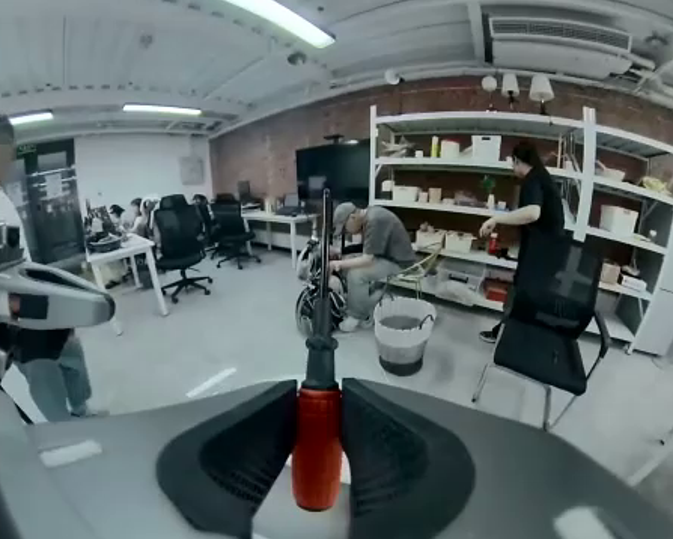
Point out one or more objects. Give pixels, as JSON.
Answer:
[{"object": "screwdriver", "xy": [315, 452]}]

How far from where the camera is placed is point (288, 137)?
3.450m

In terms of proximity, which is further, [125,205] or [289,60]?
[125,205]

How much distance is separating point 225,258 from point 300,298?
8.368 feet

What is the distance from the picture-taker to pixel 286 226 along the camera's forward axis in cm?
400.9

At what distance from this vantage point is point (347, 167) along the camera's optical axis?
266.6 centimetres

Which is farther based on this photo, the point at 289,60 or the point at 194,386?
the point at 289,60

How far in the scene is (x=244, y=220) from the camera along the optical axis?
12.010 ft

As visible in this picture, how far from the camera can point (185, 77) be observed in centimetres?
223.1

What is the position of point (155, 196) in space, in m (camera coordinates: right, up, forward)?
(-2.639, 1.091, 2.719)

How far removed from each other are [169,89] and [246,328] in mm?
3751

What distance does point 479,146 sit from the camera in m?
1.716

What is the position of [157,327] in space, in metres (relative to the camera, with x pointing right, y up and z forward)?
(-1.676, -0.550, 1.762)

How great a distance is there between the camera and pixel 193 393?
1188 mm

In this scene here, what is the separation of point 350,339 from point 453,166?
6.169 ft

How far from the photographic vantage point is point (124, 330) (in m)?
1.642

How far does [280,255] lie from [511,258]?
336.7 cm

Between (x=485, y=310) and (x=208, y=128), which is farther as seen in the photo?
(x=208, y=128)
